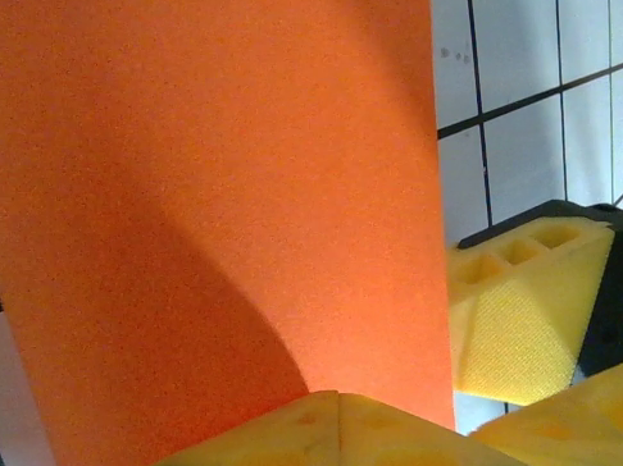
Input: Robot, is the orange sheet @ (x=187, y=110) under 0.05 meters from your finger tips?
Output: nope
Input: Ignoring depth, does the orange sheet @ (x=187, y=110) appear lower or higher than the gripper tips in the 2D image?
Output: higher
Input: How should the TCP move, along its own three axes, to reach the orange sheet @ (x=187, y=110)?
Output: 0.027 meters to the left, 0.051 meters up, 0.024 meters forward
